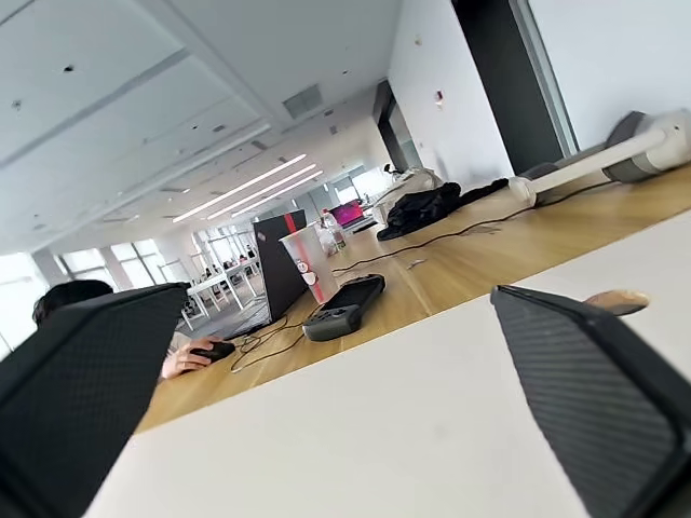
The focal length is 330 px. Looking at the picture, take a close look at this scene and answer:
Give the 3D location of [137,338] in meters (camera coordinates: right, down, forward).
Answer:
(-0.044, 0.013, 0.068)

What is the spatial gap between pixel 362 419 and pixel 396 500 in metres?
0.090

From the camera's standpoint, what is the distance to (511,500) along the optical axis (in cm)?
17.5

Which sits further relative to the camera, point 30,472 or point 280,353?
point 280,353

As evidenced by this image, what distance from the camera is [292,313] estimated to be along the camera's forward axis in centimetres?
78.8

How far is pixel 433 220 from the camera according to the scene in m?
1.128

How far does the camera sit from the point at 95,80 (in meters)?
2.069

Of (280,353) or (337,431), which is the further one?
(280,353)

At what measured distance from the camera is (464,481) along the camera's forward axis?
0.197 m

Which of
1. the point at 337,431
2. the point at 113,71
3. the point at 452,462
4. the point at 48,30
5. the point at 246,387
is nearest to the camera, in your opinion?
the point at 452,462

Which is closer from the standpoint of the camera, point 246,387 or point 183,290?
point 183,290

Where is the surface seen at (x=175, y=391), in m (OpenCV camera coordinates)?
(-0.333, 0.223, 0.637)

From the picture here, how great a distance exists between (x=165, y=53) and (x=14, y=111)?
0.985 metres

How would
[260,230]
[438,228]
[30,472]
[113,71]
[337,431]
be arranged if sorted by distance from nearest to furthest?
[30,472] → [337,431] → [260,230] → [438,228] → [113,71]

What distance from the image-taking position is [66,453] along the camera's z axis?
54mm

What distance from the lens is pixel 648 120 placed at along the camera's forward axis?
1.682 ft

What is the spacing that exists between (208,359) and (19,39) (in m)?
2.096

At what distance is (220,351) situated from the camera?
707 mm

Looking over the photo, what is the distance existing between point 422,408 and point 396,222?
1.106m

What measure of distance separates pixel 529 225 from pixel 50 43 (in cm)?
246.3

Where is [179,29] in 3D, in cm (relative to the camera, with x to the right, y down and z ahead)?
(-101.2, -150.0, 197.7)

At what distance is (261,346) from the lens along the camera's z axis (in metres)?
0.655

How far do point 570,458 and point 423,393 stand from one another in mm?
242
